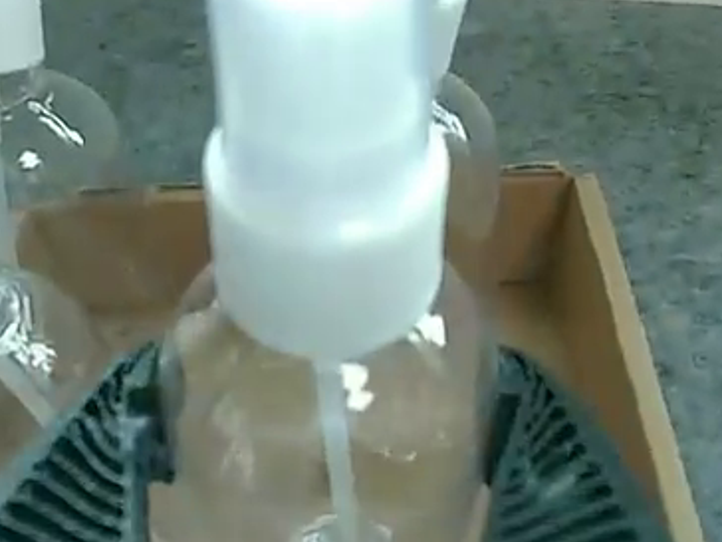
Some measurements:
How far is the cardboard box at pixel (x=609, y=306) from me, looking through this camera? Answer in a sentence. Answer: It's 199 millimetres away.
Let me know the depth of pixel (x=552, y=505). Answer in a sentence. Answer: I'd estimate 95 millimetres.
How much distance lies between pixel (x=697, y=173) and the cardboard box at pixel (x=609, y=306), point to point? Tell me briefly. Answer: 108 millimetres
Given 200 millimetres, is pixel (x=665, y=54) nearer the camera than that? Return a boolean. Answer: False
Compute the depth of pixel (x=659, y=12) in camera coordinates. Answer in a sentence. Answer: I'd estimate 350 millimetres.
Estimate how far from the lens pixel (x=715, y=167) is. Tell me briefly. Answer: Around 286 millimetres.
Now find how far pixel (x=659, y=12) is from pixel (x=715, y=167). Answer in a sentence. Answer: That's roughly 94 millimetres.
